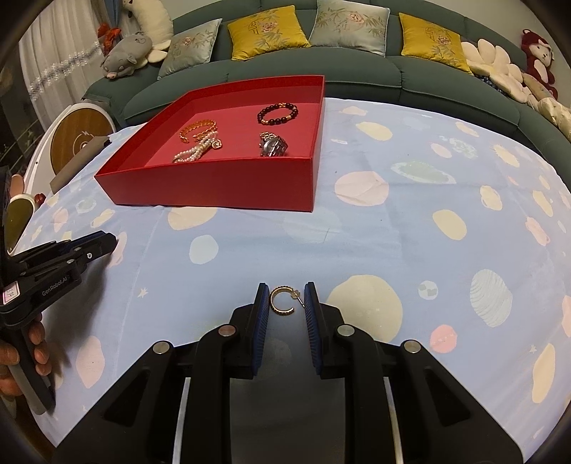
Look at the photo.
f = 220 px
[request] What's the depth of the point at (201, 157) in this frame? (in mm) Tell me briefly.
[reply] I'd estimate 243 millimetres.
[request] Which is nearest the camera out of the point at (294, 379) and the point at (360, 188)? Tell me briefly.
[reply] The point at (294, 379) is closest.
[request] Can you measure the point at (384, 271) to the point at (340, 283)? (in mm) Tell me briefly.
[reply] Somewhere around 31 millimetres.
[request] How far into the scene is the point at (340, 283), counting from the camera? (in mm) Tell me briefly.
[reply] Maybe 130 millimetres.
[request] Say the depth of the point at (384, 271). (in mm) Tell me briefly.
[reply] It's 131 millimetres away.
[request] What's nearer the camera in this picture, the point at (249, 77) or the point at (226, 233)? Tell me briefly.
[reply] The point at (226, 233) is closest.
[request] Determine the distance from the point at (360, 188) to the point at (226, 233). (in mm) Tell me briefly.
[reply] Best guess: 117 millimetres.
